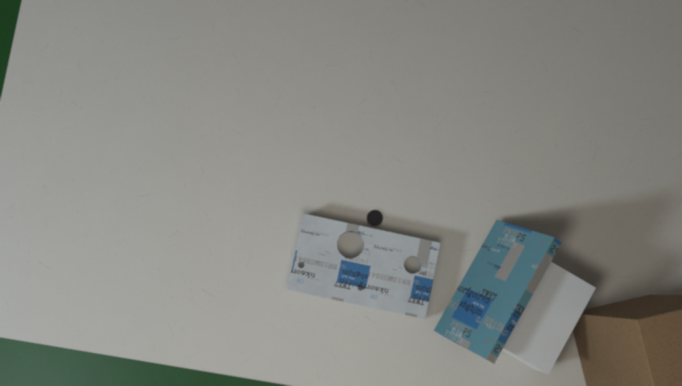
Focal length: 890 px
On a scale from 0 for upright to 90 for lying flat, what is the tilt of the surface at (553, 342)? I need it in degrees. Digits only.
90
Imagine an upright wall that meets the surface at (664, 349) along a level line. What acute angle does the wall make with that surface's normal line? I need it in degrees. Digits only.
0
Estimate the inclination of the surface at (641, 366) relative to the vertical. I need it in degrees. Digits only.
0
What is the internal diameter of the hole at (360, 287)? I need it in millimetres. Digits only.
7
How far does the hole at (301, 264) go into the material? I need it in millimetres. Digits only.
14
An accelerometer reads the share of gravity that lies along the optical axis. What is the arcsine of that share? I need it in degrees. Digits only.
84
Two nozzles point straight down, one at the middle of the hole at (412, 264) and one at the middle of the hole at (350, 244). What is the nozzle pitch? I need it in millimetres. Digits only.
77
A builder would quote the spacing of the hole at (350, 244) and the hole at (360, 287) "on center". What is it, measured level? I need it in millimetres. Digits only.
52
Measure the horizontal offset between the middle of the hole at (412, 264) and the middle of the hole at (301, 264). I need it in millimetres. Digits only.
131
